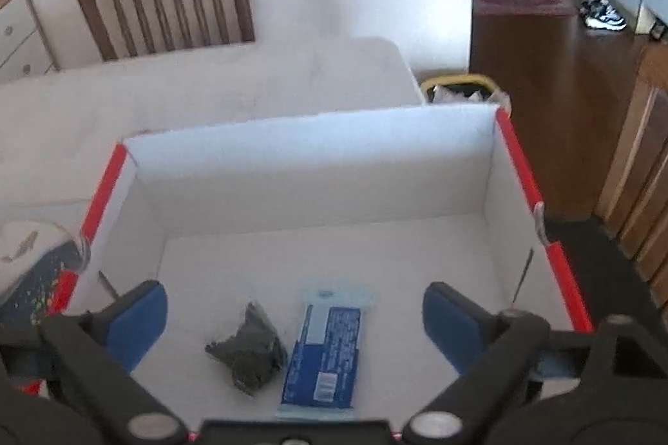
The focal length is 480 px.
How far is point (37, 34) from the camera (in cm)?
128.2
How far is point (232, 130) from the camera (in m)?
0.334
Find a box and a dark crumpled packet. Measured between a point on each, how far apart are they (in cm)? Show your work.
Box: at (308, 147), depth ≈ 34.1 cm
Dark crumpled packet: at (249, 351), depth ≈ 29.6 cm
Offset across the image ≈ 13.9 cm
Depth offset = 34.1 - 29.6 = 4.5 cm
Total distance = √(offset across the image² + depth offset²) = √(13.9² + 4.5²) = 14.6 cm
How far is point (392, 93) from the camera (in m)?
0.524
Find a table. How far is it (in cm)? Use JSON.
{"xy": [50, 109], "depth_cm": 62.2}
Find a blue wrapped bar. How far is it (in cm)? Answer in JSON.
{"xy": [323, 357], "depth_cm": 29.1}
